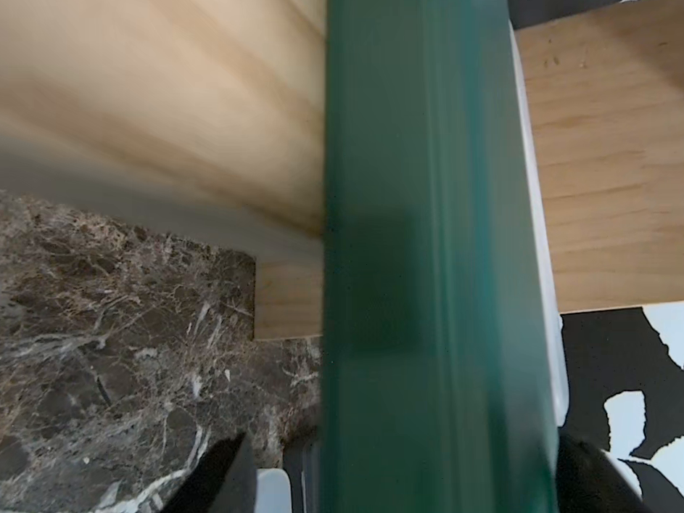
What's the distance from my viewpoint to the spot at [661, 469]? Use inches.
about 24.9 inches

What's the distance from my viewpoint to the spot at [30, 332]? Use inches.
about 10.4 inches

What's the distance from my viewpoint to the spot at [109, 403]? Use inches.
about 11.8 inches

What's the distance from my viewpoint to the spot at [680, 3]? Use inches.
about 10.9 inches

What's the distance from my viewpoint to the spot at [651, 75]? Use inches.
about 11.2 inches

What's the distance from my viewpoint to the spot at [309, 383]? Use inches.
about 18.9 inches

